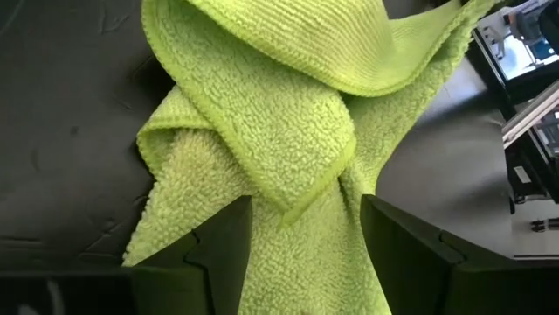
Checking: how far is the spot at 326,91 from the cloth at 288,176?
Close to 0.037 m.
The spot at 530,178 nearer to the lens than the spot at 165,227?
no
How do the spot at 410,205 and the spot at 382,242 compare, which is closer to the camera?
The spot at 382,242.
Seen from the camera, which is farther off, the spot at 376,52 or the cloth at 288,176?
The spot at 376,52, it's more distant.
